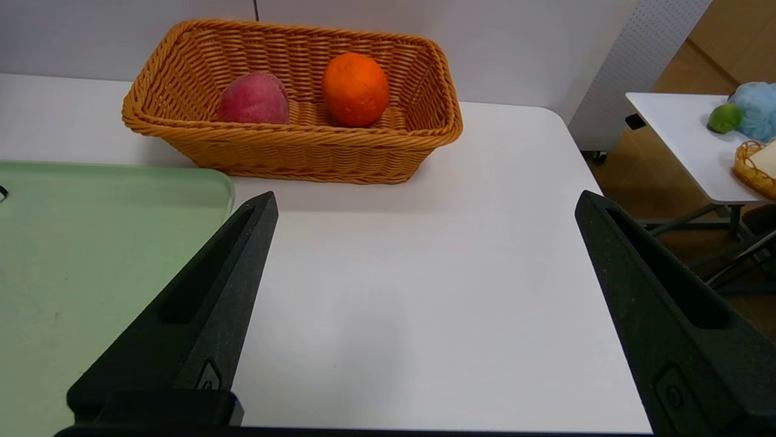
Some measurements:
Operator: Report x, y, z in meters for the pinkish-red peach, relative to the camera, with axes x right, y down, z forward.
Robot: [-0.126, -0.113, 0.363]
